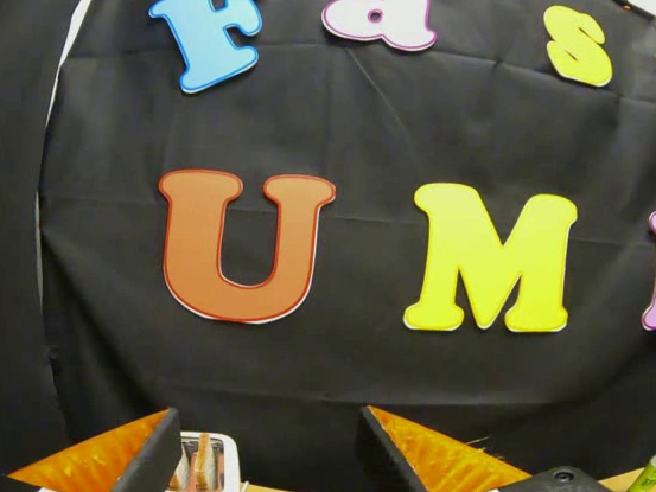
Range to the surface at (496, 396)? Answer: 64.5 cm.
Depth of the surface at (23, 350) from the viewer? Answer: 54.5 cm.
How far does the surface at (361, 63) lie from the point of view of this shot? Answer: 64.0 cm.
Checking: how far is the surface at (70, 356) from my camera right now? Answer: 62.7 cm.
How far back from the lens is the surface at (87, 66)? Answer: 60.7 cm.
Estimate the camera's range to the surface at (77, 370). Answer: 63.1 cm.
How far away does the surface at (377, 434) sit from the point where this was shot? Answer: 12.5 cm.
How much is the distance from the surface at (496, 396) to the surface at (377, 434)? Answer: 66.2 cm.
